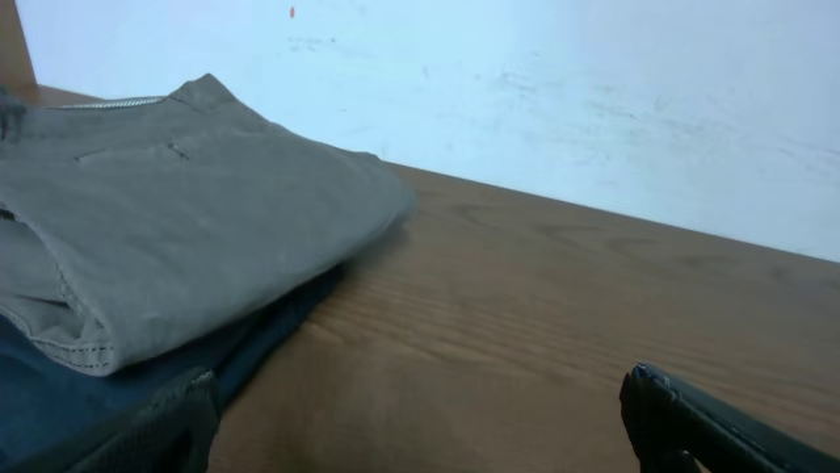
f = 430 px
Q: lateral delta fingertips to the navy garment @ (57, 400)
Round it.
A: Should be 15 cm to the left.
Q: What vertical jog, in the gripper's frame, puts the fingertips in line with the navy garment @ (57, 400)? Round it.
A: Shift 6 cm down to line up.
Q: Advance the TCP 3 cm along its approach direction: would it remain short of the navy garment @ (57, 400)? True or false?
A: True.
